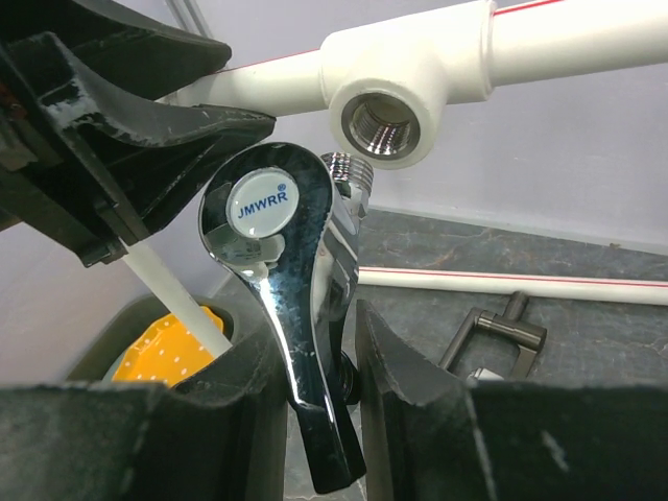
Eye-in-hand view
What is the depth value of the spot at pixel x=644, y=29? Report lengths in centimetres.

It's 11.4 centimetres away.

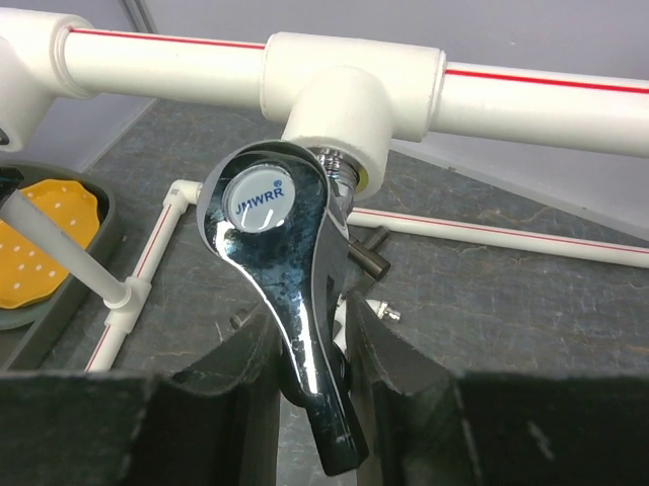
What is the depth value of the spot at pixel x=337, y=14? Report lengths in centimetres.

It's 52.7 centimetres away.

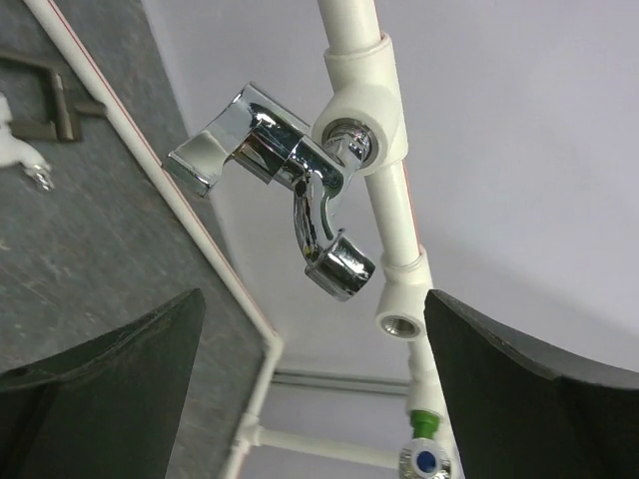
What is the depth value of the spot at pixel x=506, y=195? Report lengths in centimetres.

It's 56.6 centimetres away.

